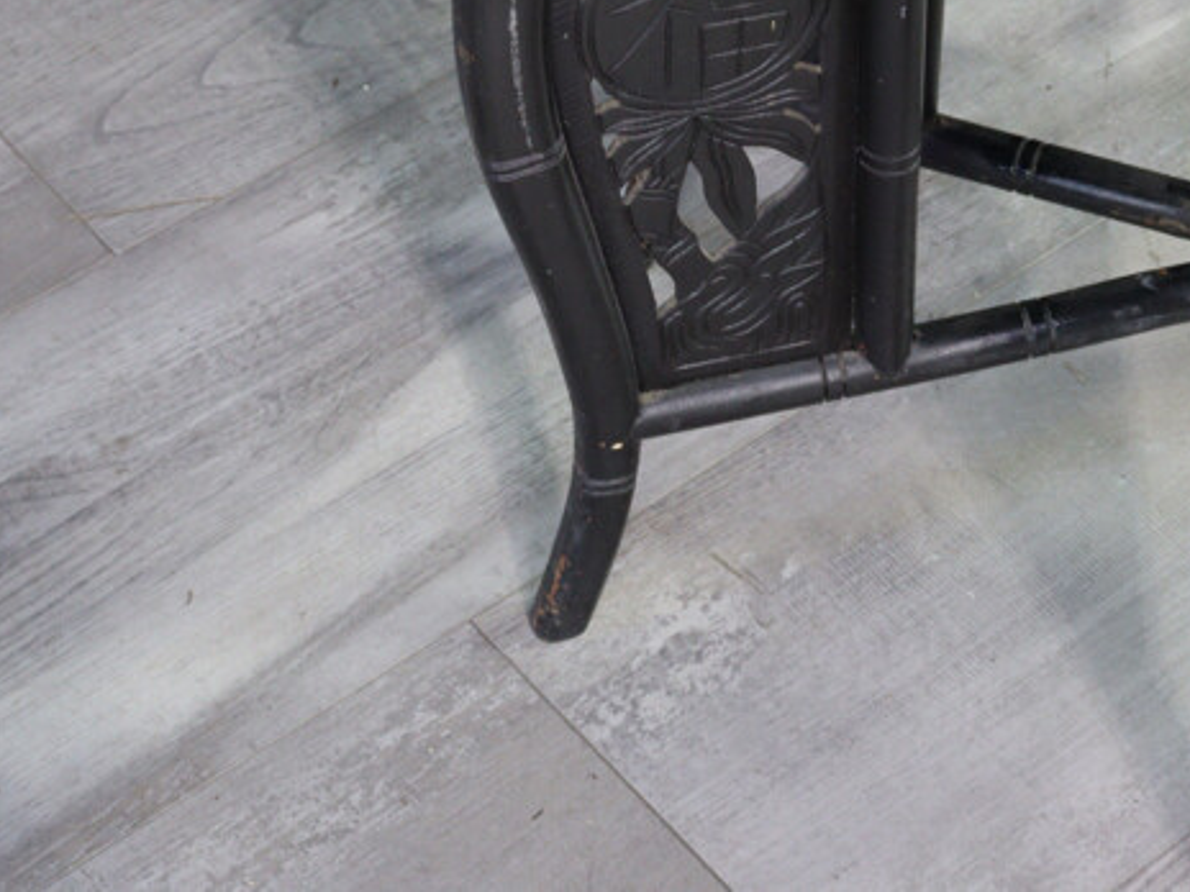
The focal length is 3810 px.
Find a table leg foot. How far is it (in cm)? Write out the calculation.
Position in the image: (580, 552)
Opposite edges: (547, 639), (632, 452)
Size in pixels = √((632 - 547)² + (639 - 452)²) = 205 px
Actual size ≈ 10.1 cm
Distance = focal length × actual size / size in pixels = 3810 × 10.1 / 205 = 187.7 cm
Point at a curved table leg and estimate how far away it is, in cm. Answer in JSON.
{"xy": [678, 67], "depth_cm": 167.9}
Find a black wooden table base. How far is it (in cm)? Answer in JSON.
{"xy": [814, 137], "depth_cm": 174.6}
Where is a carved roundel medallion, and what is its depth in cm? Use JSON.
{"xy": [703, 14], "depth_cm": 166.4}
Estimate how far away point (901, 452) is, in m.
1.99
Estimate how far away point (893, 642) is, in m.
1.90
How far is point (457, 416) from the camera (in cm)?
201.8
